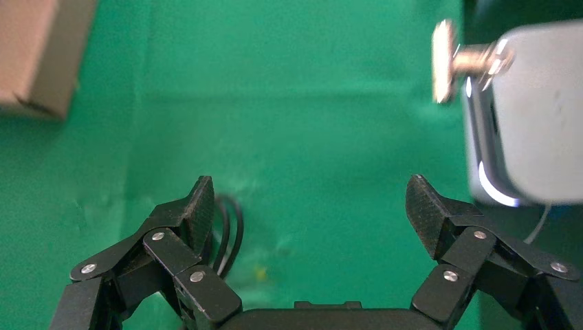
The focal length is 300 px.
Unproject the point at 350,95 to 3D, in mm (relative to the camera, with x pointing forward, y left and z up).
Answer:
(301, -58, 73)

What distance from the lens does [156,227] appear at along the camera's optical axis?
11.1cm

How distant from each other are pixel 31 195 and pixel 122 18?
0.212 meters

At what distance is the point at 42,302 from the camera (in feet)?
0.945

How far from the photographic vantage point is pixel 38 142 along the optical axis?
312 millimetres

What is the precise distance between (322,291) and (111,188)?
0.764ft

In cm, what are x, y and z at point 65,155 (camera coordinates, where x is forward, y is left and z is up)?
(30.9, 23.6, 1.4)

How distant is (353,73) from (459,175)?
14.4cm

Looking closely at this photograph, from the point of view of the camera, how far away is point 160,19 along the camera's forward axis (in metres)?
0.327

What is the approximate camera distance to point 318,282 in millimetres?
276

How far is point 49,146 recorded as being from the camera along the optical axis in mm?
311

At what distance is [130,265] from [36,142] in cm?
31.1

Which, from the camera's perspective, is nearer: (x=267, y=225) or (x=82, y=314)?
(x=82, y=314)

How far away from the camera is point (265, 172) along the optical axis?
0.967 feet

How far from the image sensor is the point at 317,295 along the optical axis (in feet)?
0.900

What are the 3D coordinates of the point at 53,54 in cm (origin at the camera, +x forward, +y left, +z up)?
(29.4, 23.7, 11.3)

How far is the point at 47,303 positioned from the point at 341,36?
15.59 inches

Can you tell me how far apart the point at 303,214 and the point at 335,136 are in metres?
0.083

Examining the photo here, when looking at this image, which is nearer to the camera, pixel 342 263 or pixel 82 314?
pixel 82 314

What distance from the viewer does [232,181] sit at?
0.295m

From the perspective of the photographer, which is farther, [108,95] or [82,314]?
[108,95]
